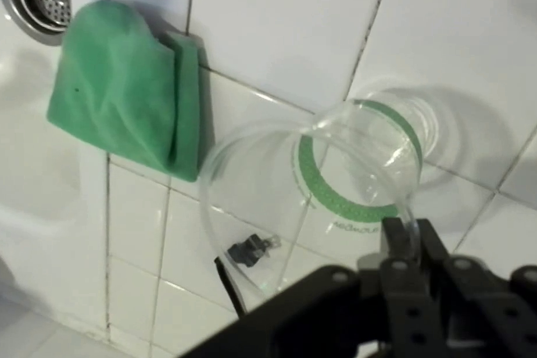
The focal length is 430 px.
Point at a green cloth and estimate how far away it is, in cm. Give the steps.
Location: (121, 89)
Edge pixels: (60, 56), (200, 109)
Size in the image = √((200 − 60)² + (109 − 56)²) = 150 px
True size ≈ 10.2 cm
Distance = focal length × true size / size in the image = 430 × 10.2 / 150 = 29.2 cm
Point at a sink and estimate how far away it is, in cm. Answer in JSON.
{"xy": [16, 164], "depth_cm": 38.0}
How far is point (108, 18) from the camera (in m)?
0.269
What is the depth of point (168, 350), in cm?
46.4
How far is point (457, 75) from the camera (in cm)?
24.0
